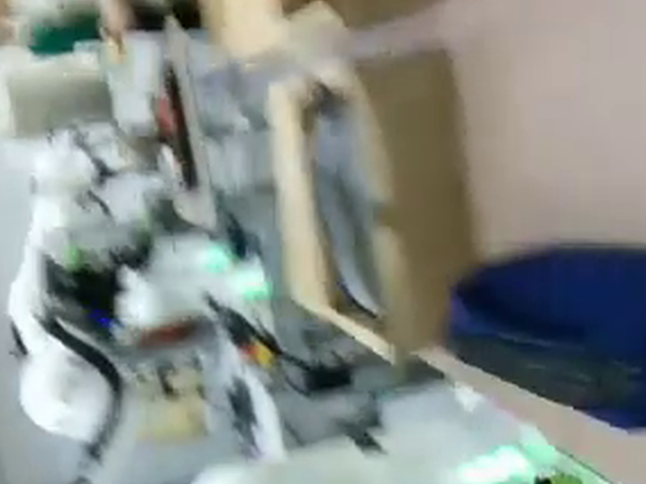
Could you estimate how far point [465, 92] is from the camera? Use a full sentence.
The range from the camera to point [465, 92] is 24.4 inches.
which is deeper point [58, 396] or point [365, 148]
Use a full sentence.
Of point [58, 396] and point [365, 148], the more remote from the camera is point [58, 396].
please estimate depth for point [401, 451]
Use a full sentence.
The estimated depth of point [401, 451] from the camera is 36.5 inches.
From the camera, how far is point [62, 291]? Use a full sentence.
From the lens, point [62, 291] is about 40.1 inches away.
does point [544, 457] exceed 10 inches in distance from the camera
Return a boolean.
true
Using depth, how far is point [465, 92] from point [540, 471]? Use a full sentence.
Point [465, 92] and point [540, 471] sit about 19.0 inches from each other.
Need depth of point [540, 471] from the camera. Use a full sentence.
Relative to the camera, point [540, 471] sits at a depth of 35.2 inches.
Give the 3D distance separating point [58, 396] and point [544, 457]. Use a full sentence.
Measured point to point, point [58, 396] and point [544, 457] are 24.3 inches apart.
